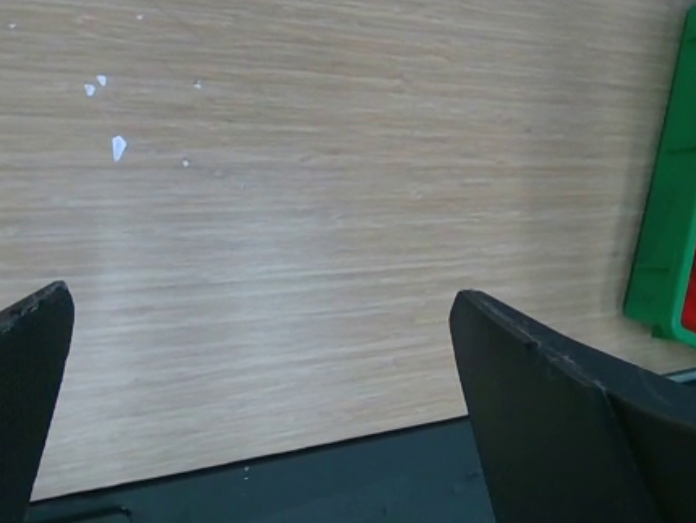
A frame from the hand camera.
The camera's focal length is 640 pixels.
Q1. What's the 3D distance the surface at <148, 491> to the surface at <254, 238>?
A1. 0.186 m

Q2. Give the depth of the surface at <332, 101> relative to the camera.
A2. 0.483 m

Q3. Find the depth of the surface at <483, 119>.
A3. 0.559 m

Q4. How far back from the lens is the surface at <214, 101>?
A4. 0.435 m

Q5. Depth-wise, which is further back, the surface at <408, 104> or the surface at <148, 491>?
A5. the surface at <408, 104>

